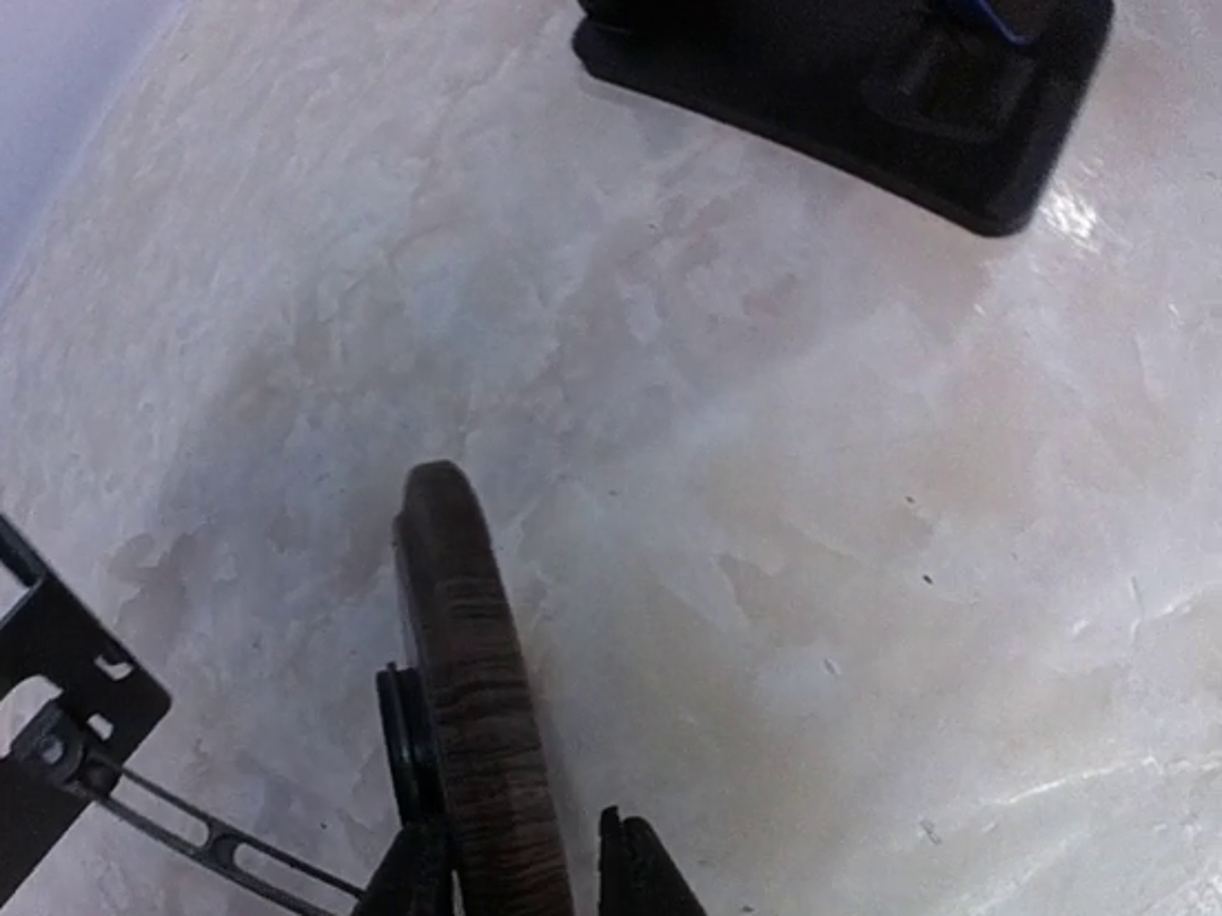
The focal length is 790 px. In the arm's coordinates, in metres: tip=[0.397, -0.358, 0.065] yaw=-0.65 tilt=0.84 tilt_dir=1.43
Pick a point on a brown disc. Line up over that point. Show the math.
Brown disc: at (469, 684)
Spot straight below the gripper: (524, 850)
Offset right in the image ≈ 0.000 m
Offset up in the image ≈ 0.023 m
Image right, in the arm's axes = (cos(yaw), sin(yaw)) = (cos(-0.65), sin(-0.65)) = (0.796, -0.605)
Image up, in the arm's axes = (-sin(yaw), cos(yaw)) = (0.605, 0.796)
Move = offset right × image right + offset up × image up = 0.000 × (0.796, -0.605) + 0.023 × (0.605, 0.796) = (0.014, 0.018) m
New position = tip + move = (0.397, -0.358) + (0.014, 0.018) = (0.411, -0.340) m
Distance to move = √(0.014² + 0.018²) = 0.023 m
Already lined up (within 0.02 m)? 0.023 ≥ 0.02, so no
